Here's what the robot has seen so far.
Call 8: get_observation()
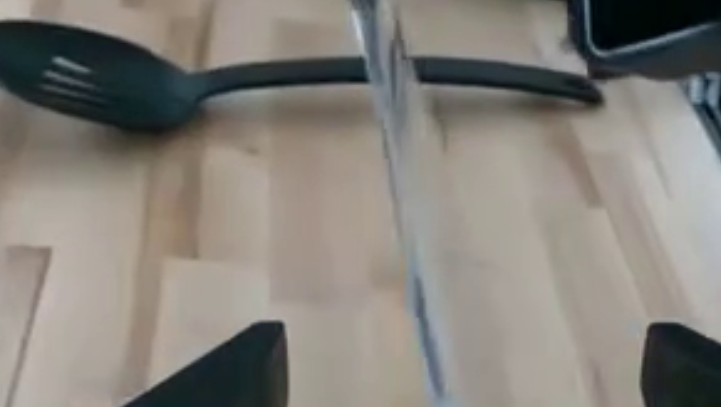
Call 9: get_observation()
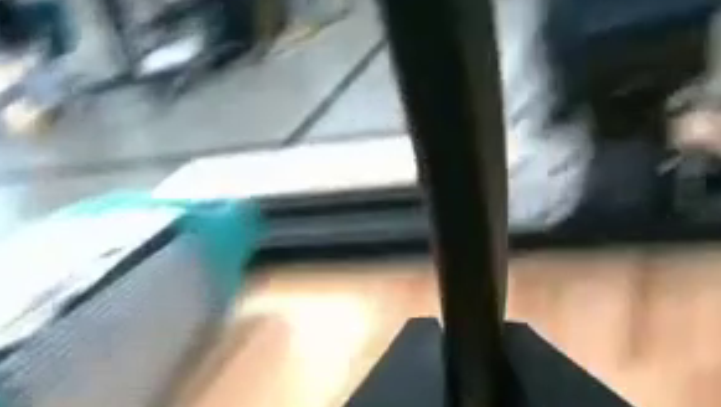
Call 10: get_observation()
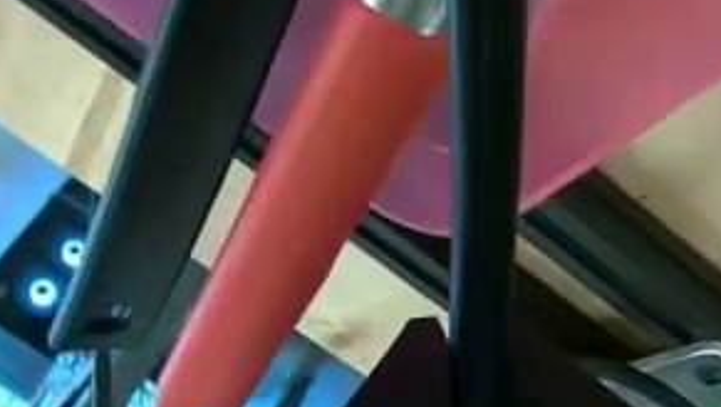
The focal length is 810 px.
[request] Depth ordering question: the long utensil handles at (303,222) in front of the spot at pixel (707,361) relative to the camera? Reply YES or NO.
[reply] YES
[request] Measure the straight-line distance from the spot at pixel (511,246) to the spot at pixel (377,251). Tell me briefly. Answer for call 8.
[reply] Just about 0.069 m.
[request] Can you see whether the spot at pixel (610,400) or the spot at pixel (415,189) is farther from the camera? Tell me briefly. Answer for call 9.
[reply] That's the spot at pixel (415,189).
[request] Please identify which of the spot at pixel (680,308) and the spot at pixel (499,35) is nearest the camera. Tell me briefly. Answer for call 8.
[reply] It's the spot at pixel (680,308).
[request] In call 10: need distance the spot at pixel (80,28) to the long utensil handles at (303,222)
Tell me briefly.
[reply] I get 0.130 m.
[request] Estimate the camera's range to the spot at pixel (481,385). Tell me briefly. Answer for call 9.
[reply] Estimated at 0.089 m.
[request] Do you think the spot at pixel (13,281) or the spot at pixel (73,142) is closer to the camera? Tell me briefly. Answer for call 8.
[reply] I'd say the spot at pixel (13,281).
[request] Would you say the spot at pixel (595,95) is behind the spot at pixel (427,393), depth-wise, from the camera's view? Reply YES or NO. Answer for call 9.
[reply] YES
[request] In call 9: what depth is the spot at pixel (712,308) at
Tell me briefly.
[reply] Maybe 0.371 m.
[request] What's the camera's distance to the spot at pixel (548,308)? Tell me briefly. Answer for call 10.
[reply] About 0.246 m from the camera.
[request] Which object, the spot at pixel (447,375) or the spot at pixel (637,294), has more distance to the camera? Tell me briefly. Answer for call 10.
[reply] The spot at pixel (637,294) is deeper.
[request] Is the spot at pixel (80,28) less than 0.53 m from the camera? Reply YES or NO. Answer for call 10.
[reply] YES
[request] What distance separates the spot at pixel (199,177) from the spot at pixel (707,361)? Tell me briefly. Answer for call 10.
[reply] roughly 0.156 m
